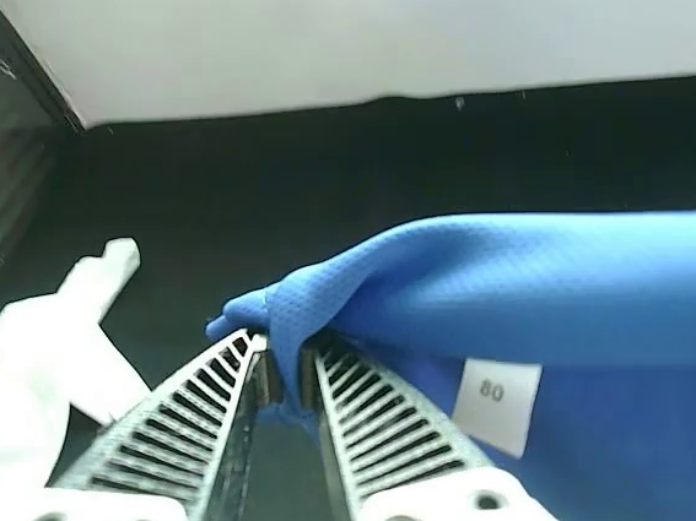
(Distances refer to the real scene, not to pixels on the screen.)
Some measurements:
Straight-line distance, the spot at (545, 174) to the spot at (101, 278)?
46.6 centimetres

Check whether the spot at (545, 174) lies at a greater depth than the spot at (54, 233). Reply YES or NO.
NO

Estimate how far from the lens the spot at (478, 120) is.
64.2 centimetres

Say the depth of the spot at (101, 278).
57.6 centimetres

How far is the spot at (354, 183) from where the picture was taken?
61.2 centimetres

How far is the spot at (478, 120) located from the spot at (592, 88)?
13.1 centimetres

